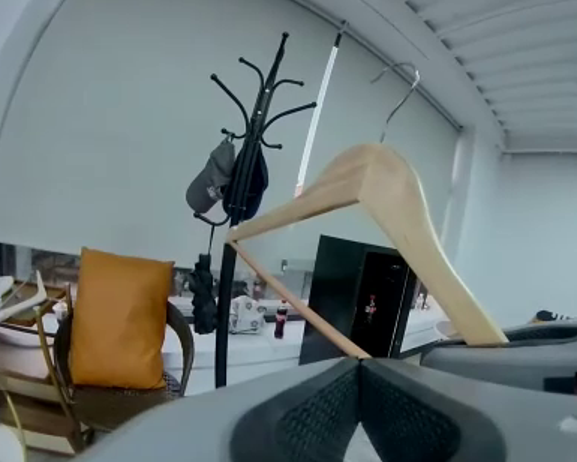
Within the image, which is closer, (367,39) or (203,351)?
(203,351)

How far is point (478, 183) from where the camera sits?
2009 millimetres

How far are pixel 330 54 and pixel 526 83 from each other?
2.08 meters

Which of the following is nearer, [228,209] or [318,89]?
[228,209]

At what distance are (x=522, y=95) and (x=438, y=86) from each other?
1.09 m

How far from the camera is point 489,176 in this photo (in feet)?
7.01

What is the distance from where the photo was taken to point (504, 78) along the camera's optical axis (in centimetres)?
139.7

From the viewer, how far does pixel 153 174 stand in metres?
1.12

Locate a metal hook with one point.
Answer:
[405, 99]

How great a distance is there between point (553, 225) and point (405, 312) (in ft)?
9.24

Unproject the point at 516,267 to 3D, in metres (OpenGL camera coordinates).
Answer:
(2.939, -0.452, -1.965)

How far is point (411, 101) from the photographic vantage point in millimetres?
1734

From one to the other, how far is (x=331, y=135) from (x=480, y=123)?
6.736ft

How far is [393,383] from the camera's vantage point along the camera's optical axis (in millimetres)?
66

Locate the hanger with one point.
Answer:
(366, 237)

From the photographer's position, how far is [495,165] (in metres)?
2.21

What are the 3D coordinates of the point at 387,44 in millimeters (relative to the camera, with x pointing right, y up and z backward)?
(677, 1543, -1441)

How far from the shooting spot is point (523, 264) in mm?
1890

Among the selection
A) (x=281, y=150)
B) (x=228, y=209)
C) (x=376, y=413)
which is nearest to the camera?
(x=376, y=413)
